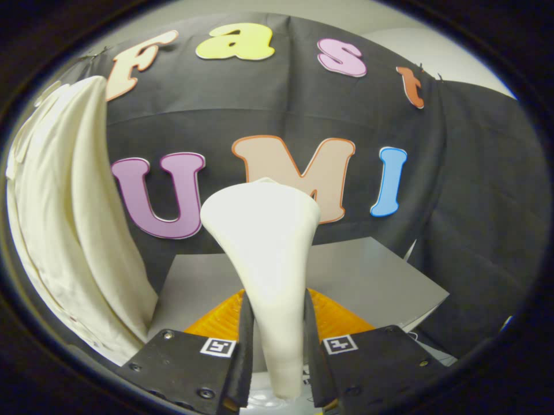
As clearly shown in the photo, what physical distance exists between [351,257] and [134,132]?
2.242 ft

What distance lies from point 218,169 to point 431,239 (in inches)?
43.39

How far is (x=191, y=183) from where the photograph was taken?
0.47m

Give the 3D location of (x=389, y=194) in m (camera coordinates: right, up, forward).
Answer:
(0.429, 0.061, 0.629)

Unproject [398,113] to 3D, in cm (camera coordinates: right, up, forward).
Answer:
(45.1, 41.5, 51.4)

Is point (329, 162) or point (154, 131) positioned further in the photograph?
point (329, 162)

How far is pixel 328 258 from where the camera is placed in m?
0.41

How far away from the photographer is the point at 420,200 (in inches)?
26.70

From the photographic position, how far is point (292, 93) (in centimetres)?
43.1

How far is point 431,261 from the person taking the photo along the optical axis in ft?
2.56

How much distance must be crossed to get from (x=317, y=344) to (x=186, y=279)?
33.6 cm

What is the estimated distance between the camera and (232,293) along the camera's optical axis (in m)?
0.29

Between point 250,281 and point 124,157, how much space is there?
53.9cm

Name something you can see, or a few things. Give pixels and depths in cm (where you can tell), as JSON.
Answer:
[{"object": "cream-white garment", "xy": [74, 230]}, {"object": "white garment steamer", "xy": [268, 248], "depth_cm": 13.0}]

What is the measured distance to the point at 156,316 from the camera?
205mm

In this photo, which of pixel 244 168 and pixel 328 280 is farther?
pixel 244 168

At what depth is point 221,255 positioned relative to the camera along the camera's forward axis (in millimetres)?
419

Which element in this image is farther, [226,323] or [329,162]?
[329,162]
